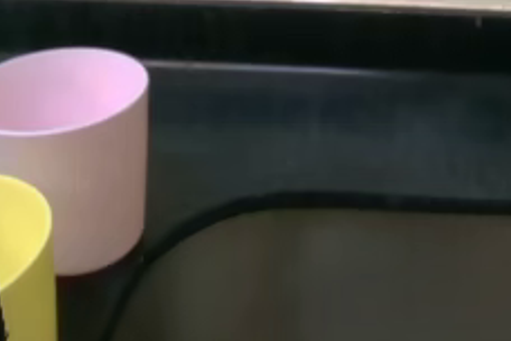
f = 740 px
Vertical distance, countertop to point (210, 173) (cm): 0.0
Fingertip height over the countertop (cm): 17.3
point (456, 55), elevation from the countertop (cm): 1.5
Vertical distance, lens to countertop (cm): 24.8
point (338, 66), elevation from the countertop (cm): 0.0
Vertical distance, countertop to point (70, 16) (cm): 3.2
